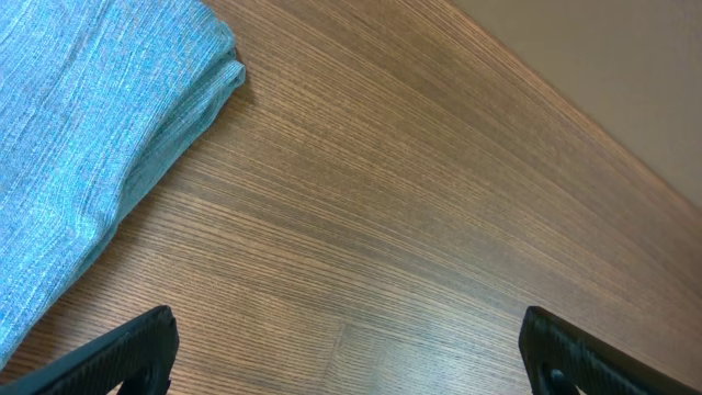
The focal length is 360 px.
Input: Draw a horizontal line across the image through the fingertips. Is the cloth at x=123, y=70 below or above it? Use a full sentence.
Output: The cloth at x=123, y=70 appears above the fingertips in the image.
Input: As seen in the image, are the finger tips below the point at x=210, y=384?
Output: No.
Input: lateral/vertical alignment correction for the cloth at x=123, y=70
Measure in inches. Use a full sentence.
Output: The gripper is lined up with the cloth once it moves 4.2 inches left and 2.1 inches up.
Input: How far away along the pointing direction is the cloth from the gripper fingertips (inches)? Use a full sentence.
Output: In the pointing direction, the distance still to close between the jaws and the cloth is 4.1 inches.
